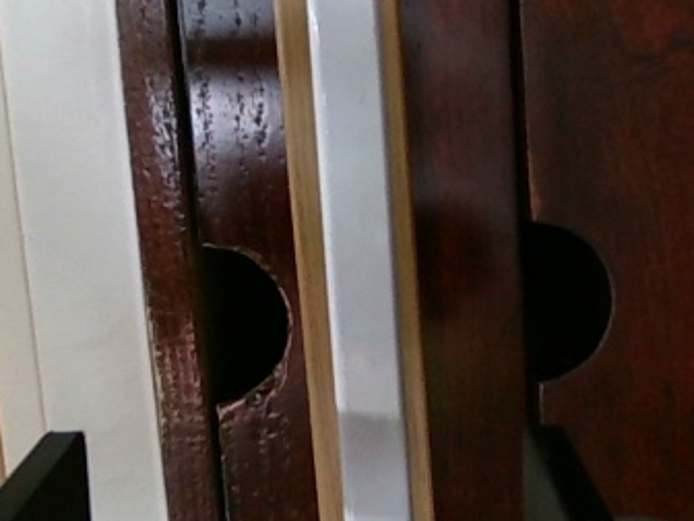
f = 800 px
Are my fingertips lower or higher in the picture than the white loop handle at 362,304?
Lower.
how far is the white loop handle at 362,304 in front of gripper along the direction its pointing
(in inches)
0.3 inches.
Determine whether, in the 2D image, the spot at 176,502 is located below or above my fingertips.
Below.
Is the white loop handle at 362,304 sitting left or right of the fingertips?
Right.
